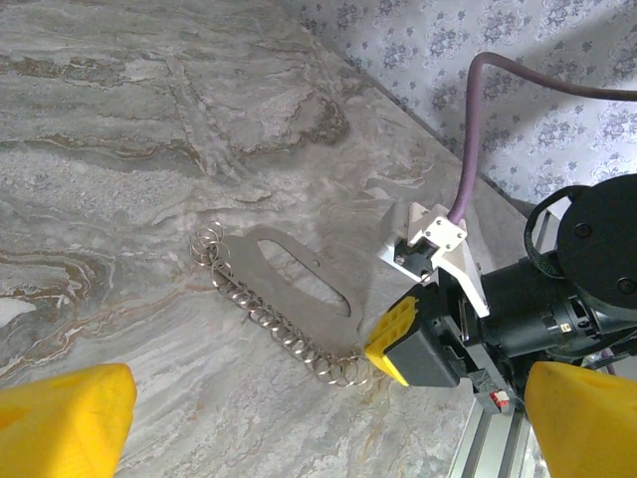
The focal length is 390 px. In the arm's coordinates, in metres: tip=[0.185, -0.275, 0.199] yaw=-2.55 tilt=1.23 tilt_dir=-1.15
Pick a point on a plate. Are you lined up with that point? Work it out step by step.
Plate: pixel (262, 262)
Going straight down, the gripper lands: below the picture
Offset right in the picture ≈ 0.021 m
Offset up in the picture ≈ 0.175 m
Picture right, in the arm's axes = (cos(yaw), sin(yaw)) = (cos(-2.55), sin(-2.55)) = (-0.830, -0.558)
Picture up, in the arm's axes = (-sin(yaw), cos(yaw)) = (0.558, -0.830)
Move = offset right × picture right + offset up × picture up = 0.021 × (-0.830, -0.558) + 0.175 × (0.558, -0.830) = (0.080, -0.157) m
Goal = tip + move = (0.185, -0.275) + (0.080, -0.157) = (0.265, -0.432) m
Length of the move = √(0.080² + (-0.157)²) = 0.176 m
Lined up (within 0.02 m)? 0.176 ≥ 0.02, so no
